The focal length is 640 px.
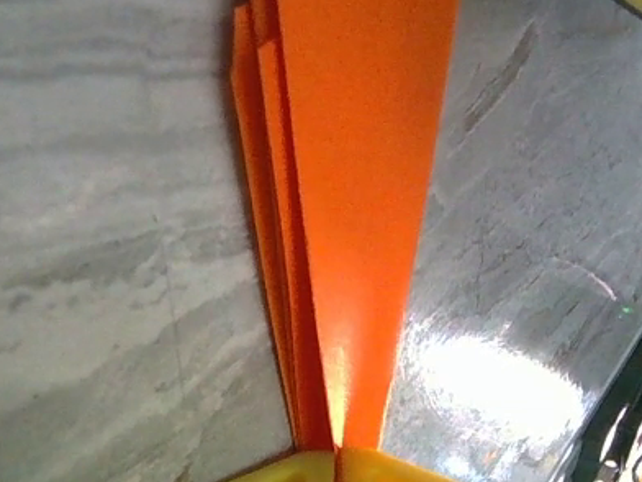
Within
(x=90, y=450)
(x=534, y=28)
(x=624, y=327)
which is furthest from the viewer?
(x=624, y=327)

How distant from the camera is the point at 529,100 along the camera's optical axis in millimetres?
117

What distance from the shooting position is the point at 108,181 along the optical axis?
53mm

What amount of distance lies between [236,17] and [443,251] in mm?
63

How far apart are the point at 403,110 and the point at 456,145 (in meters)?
0.023

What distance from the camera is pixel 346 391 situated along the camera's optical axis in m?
0.090

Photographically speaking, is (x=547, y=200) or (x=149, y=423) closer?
(x=149, y=423)

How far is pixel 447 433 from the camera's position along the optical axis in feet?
0.470

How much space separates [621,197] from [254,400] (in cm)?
16.1

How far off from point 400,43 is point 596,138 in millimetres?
102

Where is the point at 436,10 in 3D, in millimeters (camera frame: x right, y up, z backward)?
(14, 28, -77)

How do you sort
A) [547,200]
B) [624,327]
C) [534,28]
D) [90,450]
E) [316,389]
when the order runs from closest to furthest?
[90,450], [316,389], [534,28], [547,200], [624,327]

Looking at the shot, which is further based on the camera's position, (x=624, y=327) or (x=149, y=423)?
(x=624, y=327)

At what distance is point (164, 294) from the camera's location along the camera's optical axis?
0.062 meters

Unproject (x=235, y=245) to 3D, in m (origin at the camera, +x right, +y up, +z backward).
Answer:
(-0.009, 0.000, -0.068)

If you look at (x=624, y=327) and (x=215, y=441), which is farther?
(x=624, y=327)

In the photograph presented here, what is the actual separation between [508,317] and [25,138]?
0.411 feet

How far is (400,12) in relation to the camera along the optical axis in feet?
0.236

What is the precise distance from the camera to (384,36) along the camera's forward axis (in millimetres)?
71

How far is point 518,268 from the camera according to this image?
5.65 inches

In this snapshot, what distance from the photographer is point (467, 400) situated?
0.480ft

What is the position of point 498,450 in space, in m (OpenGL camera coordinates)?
(0.052, -0.061, -0.186)
